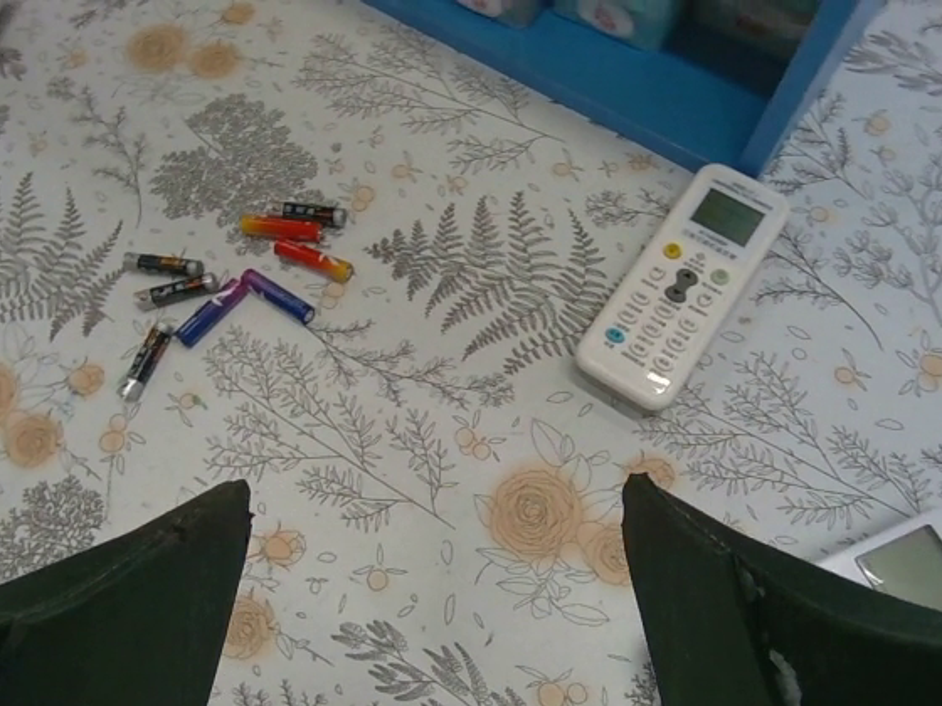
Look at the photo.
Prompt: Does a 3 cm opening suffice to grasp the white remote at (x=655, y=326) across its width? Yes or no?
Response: No.

